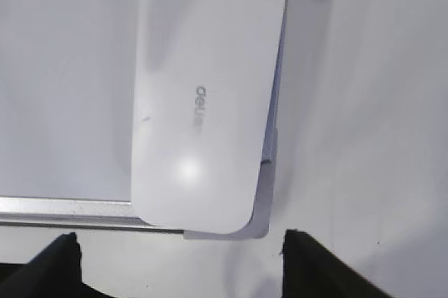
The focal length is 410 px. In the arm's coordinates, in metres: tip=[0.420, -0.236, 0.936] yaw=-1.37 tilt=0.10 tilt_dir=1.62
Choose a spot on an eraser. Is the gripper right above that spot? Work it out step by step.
Eraser: pixel (201, 104)
Where the gripper would land: (192, 162)
Error right in the image ≈ 0.003 m
Error up in the image ≈ 0.027 m
Image right, in the arm's axes = (cos(yaw), sin(yaw)) = (cos(-1.37), sin(-1.37)) = (0.199, -0.980)
Image up, in the arm's axes = (-sin(yaw), cos(yaw)) = (0.980, 0.199)
Move = error right × image right + error up × image up = 0.003 × (0.199, -0.980) + 0.027 × (0.980, 0.199) = (0.027, 0.002) m
Target = tip + move = (0.420, -0.236) + (0.027, 0.002) = (0.447, -0.234) m
Distance to move = √(0.027² + 0.002²) = 0.027 m
Lined up (within 0.02 m)? 0.027 ≥ 0.02, so no
